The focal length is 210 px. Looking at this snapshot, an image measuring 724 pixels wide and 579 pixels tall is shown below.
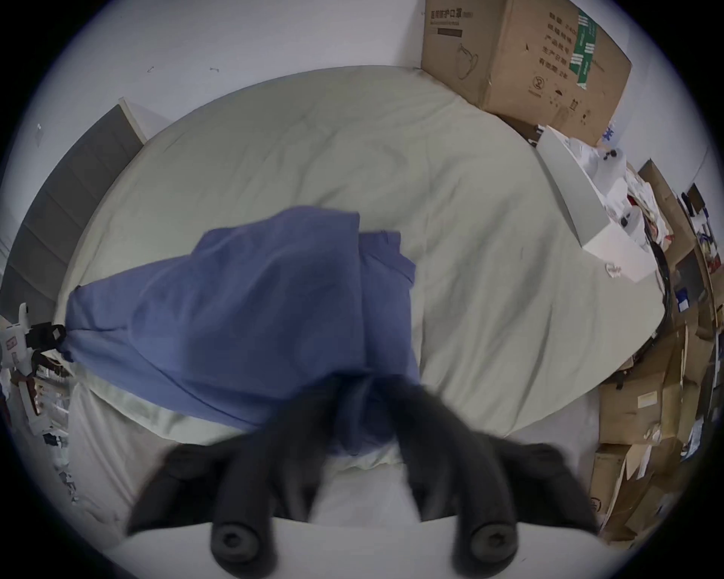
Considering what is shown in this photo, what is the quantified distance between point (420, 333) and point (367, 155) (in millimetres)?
225

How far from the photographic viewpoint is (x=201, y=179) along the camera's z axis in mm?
250

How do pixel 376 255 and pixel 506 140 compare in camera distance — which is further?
pixel 506 140

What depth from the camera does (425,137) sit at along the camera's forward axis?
0.261 m

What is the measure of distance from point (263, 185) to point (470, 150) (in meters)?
0.298

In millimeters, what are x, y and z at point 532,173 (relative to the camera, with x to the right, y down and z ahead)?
(279, -189, 241)

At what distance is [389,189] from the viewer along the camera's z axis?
8.33 inches

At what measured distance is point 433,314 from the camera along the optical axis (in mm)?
157

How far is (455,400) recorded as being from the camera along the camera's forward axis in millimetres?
131

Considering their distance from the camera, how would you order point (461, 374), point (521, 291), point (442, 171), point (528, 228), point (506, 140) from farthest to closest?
point (506, 140), point (442, 171), point (528, 228), point (521, 291), point (461, 374)

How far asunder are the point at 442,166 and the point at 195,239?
0.313 meters

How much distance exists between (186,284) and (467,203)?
0.296 m

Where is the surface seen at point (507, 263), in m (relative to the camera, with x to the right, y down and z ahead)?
(0.140, -0.025, 0.174)

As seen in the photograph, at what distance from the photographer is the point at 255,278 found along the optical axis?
0.160 m

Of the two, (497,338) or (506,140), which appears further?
(506,140)

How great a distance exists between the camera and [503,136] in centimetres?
28.9

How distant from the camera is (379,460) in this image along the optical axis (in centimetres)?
12.0

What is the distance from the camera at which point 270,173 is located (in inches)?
9.20

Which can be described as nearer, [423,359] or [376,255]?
[423,359]

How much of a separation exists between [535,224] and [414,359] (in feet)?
0.727

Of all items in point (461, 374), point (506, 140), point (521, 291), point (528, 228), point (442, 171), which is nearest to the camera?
point (461, 374)

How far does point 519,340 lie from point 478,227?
116mm

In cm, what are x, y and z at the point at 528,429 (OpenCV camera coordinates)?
(14.3, 12.0, 12.0)
